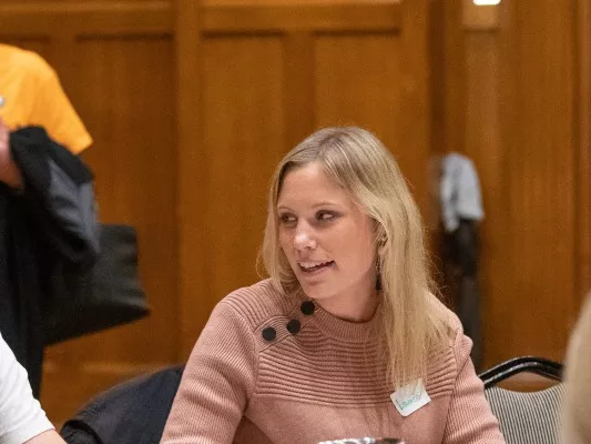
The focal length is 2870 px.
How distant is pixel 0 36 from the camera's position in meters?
11.2

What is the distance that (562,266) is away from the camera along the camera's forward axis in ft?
34.8

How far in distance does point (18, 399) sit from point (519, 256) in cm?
584

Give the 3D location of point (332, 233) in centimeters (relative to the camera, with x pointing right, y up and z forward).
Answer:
(6, -2, 496)

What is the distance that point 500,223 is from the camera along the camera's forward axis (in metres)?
10.8

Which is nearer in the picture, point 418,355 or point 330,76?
point 418,355

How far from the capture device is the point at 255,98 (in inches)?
424

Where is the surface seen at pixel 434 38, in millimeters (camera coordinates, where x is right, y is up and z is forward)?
(523, 692, 10806)

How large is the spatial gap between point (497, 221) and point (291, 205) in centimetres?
589

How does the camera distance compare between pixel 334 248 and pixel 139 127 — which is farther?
pixel 139 127

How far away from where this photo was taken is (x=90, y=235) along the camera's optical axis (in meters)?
7.47

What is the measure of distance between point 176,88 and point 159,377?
17.6ft

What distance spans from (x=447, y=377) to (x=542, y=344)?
565 centimetres

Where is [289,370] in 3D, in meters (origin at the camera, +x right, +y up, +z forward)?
(-0.01, -0.25, 4.93)

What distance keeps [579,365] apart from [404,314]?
6.06 feet

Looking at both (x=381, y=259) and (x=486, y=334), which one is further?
(x=486, y=334)

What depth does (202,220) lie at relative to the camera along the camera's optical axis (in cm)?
1094

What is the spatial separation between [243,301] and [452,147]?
604 cm

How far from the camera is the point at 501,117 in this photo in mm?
10709

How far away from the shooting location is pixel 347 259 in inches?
196

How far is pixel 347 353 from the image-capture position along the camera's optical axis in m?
5.03
